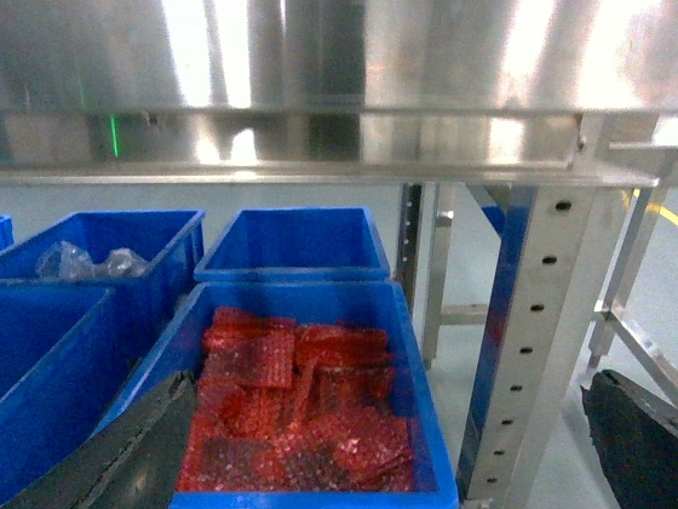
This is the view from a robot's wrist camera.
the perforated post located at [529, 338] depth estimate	442 millimetres
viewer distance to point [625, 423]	85 millimetres
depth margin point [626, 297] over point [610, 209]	800 millimetres
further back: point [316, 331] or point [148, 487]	Point [316, 331]
